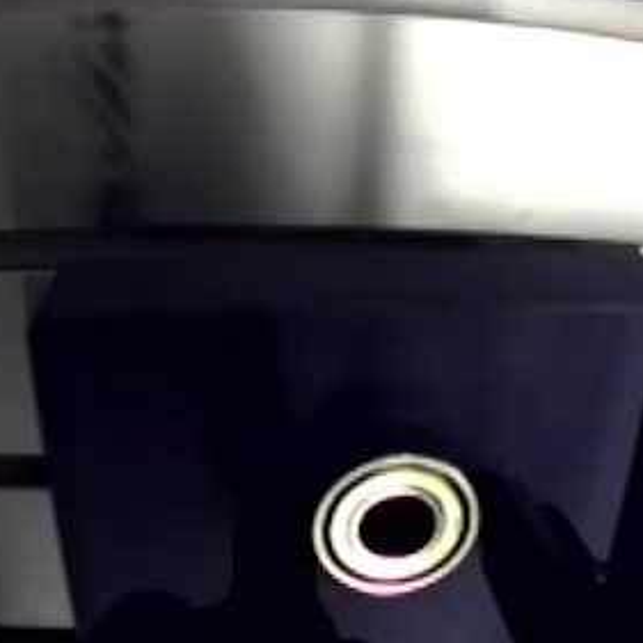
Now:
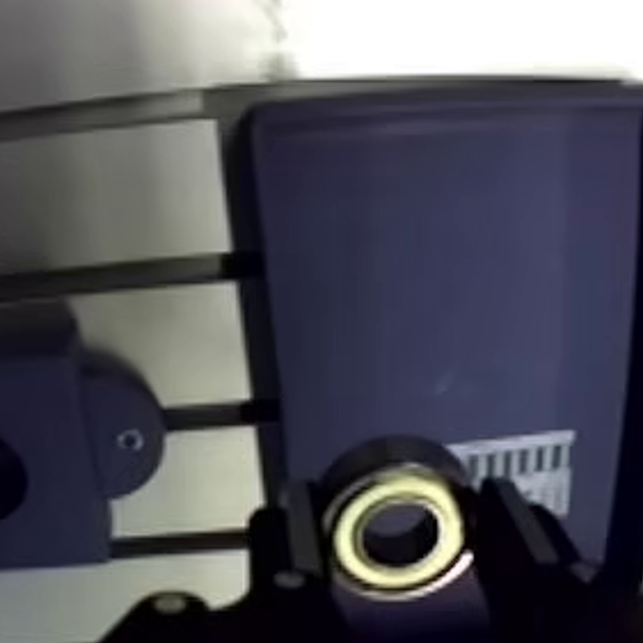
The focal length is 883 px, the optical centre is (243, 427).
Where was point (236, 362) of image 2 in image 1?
[55, 582]
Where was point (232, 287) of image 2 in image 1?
[45, 495]
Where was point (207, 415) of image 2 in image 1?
[22, 637]
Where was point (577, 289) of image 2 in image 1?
hidden
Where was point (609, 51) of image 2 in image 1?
[626, 204]
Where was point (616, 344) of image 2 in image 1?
hidden
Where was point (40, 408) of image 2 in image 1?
out of view
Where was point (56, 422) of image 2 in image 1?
out of view
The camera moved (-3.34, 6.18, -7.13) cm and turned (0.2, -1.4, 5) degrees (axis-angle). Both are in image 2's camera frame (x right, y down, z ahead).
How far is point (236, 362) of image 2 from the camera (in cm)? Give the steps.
Match in image 1: (55, 582)
Lens distortion: small
Corrected for the turn = (55, 582) rotated by (-0.2, 1.4, -5) degrees = (92, 599)
Parallax in y = 599 - 362 = 237 px
Pixels from centre = 599 - 427 = 172 px
Depth = (focal length * move down - pixels from centre * move ahead) / parallax = (883 * 6.18 - 172 * (-7.13)) / 237 = (5456.94 - (-1226.36)) / 237 = 6683.3 / 237 = 28.2 cm
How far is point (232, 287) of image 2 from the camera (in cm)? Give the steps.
Match in image 1: (45, 495)
Lens distortion: small
Corrected for the turn = (45, 495) rotated by (-0.2, 1.4, -5) degrees = (74, 514)
Parallax in y = 514 - 287 = 227 px
Pixels from centre = 514 - 427 = 87 px
Depth = (focal length * move down - pixels from centre * move ahead) / parallax = (883 * 6.18 - 87 * (-7.13)) / 227 = (5456.94 - (-620.31)) / 227 = 6077.25 / 227 = 26.8 cm
